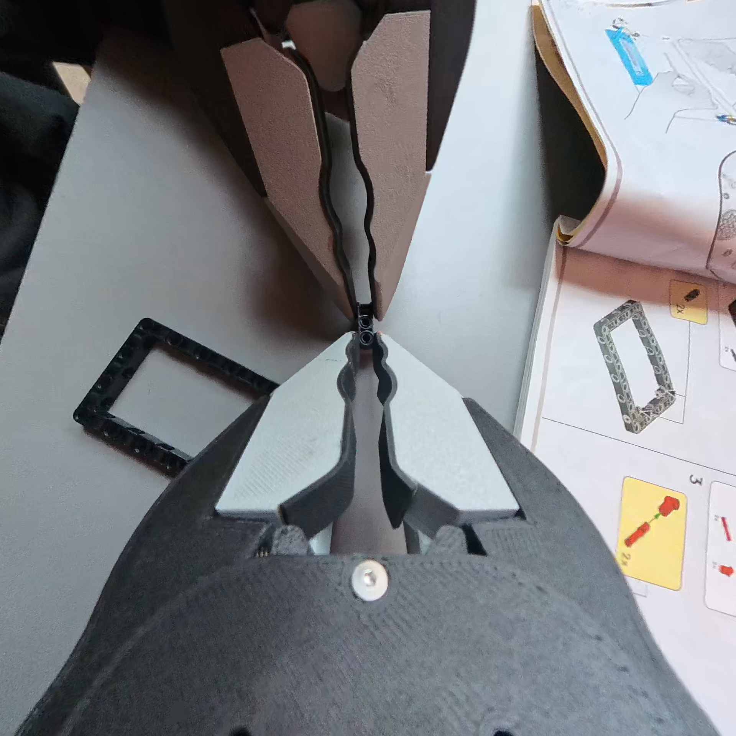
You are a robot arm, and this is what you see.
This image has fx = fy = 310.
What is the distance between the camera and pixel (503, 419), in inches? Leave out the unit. 6.1
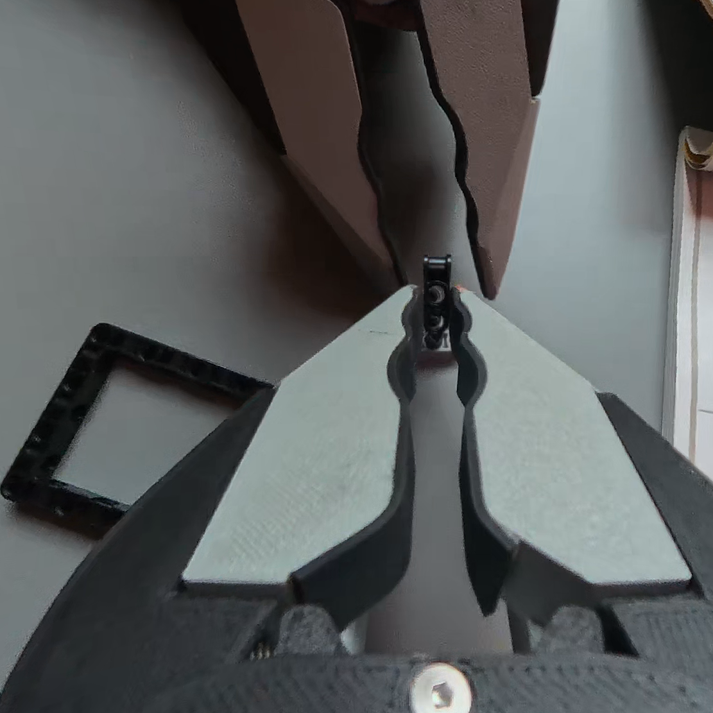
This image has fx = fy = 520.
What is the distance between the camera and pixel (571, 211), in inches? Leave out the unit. 7.4
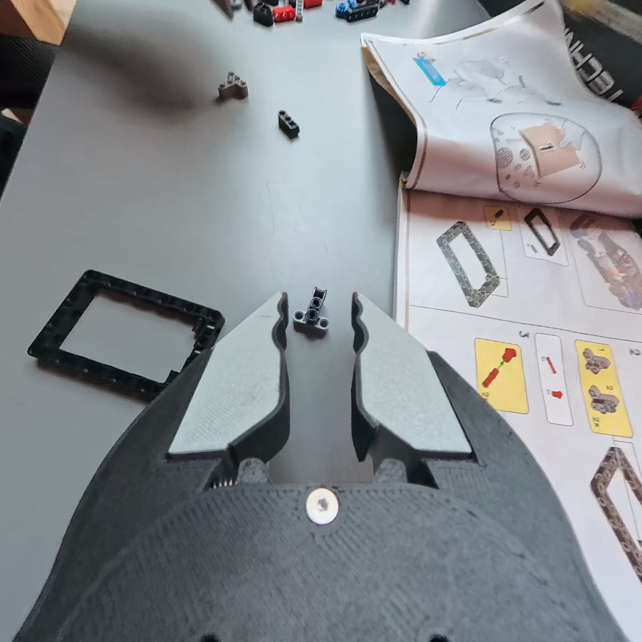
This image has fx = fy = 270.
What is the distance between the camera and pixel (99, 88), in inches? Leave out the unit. 9.0
